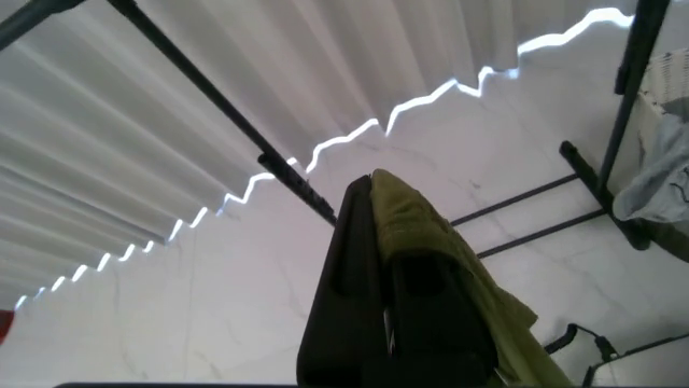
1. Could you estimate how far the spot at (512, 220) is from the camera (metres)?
About 1.161 metres from the camera.
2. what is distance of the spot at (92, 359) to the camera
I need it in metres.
1.710 metres or so.
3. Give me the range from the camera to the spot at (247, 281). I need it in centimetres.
The depth is 152.3 centimetres.
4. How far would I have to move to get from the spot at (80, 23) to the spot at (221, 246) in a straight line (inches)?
Approximately 40.6 inches.
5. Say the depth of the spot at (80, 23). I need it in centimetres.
The camera is 104.5 centimetres from the spot at (80, 23).
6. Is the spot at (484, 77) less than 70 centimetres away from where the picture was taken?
no
